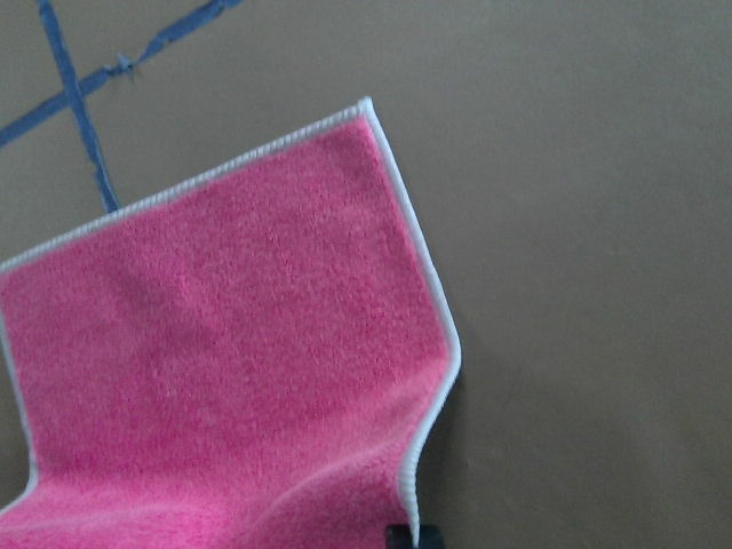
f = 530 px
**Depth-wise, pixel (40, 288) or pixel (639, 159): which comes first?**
Pixel (639, 159)

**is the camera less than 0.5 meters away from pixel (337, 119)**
Yes

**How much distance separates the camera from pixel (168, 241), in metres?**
Approximately 0.279 meters

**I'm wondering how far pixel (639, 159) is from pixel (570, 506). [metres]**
Approximately 0.153 meters

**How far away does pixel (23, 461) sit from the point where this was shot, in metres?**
Approximately 0.300 meters

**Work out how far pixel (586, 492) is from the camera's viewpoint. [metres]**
Approximately 0.227 meters

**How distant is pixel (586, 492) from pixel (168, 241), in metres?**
Approximately 0.234 meters

